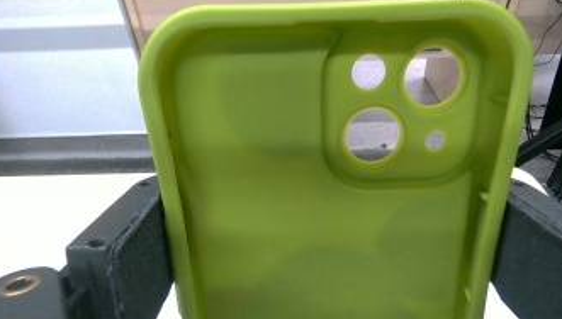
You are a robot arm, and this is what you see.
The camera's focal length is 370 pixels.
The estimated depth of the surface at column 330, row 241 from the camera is eight centimetres.
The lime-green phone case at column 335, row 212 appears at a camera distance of eight centimetres.
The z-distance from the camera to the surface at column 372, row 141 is one hundred forty-five centimetres.
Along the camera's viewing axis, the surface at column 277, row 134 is eight centimetres out.
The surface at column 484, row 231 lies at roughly eight centimetres from the camera.
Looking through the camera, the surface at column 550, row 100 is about one hundred one centimetres away.
